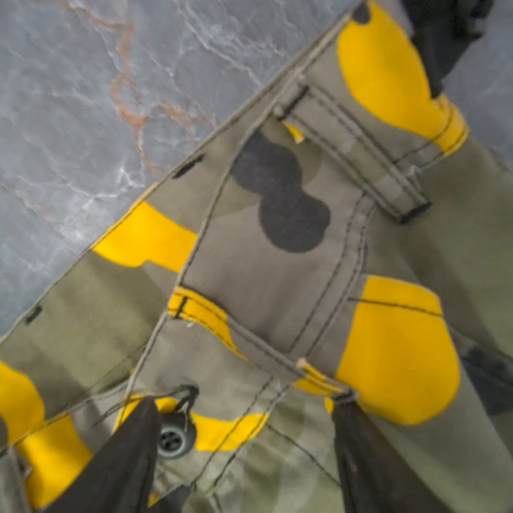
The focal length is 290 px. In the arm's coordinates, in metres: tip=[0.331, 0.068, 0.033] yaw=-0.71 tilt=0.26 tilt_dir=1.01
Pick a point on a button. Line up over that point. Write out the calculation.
Button: at (175, 437)
Spot straight below the gripper: (237, 369)
Gap right in the picture ≈ -0.020 m
Gap up in the picture ≈ -0.008 m
Picture right, in the arm's axes = (cos(yaw), sin(yaw)) = (cos(-0.71), sin(-0.71)) = (0.758, -0.652)
Picture up, in the arm's axes = (-sin(yaw), cos(yaw)) = (0.652, 0.758)
Move = gap right × picture right + gap up × picture up = -0.020 × (0.758, -0.652) + (-0.008) × (0.652, 0.758) = (-0.020, 0.007) m
Goal = tip + move = (0.331, 0.068) + (-0.020, 0.007) = (0.311, 0.075) m
Distance to move = √((-0.020)² + 0.007²) = 0.021 m
Lined up already (within 0.02 m)? 0.021 ≥ 0.02, so no
